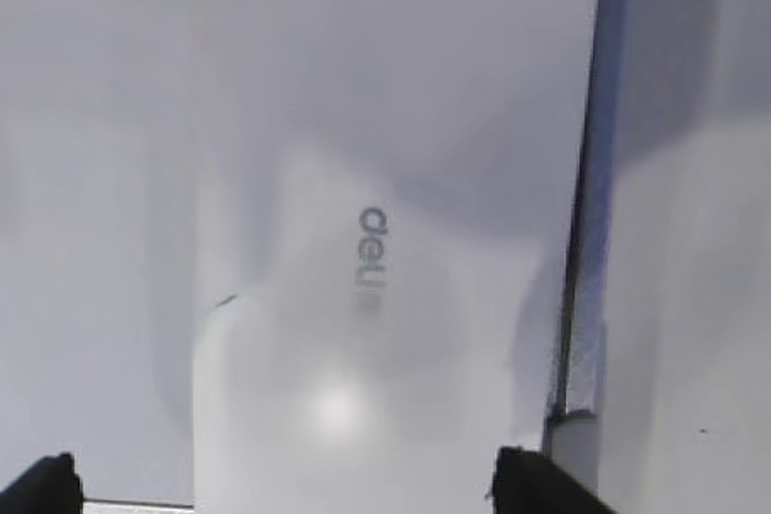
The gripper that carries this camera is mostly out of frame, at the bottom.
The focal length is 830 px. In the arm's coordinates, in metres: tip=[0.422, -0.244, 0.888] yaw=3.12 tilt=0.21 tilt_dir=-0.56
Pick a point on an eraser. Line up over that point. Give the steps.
Eraser: pixel (361, 394)
Going straight down, the gripper lands at: (308, 420)
Offset right in the picture ≈ 0.009 m
Offset up in the picture ≈ 0.005 m
Picture right, in the arm's axes = (cos(yaw), sin(yaw)) = (cos(3.12), sin(3.12)) = (-1.000, 0.022)
Picture up, in the arm's axes = (-sin(yaw), cos(yaw)) = (-0.022, -1.000)
Move = offset right · picture right + offset up · picture up = 0.009 · (-1.000, 0.022) + 0.005 · (-0.022, -1.000) = (-0.009, -0.005) m
Goal = tip + move = (0.422, -0.244) + (-0.009, -0.005) = (0.413, -0.249) m
Length of the move = √((-0.009)² + (-0.005)²) = 0.010 m
Lined up before moving (within 0.02 m)? 0.010 < 0.02, so yes
